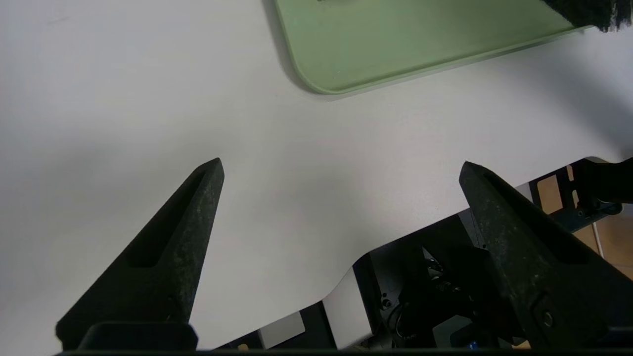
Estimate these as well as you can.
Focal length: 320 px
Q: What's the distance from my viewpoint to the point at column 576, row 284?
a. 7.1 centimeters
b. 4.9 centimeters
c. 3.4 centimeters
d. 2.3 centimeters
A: a.
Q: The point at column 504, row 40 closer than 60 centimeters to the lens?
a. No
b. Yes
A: b.
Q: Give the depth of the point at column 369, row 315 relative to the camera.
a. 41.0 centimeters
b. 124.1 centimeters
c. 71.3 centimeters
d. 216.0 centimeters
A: a.
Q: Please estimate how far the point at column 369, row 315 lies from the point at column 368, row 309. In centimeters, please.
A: 0.7 centimeters
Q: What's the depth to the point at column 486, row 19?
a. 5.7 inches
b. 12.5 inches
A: b.
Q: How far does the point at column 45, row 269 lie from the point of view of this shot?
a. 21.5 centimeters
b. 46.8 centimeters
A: a.
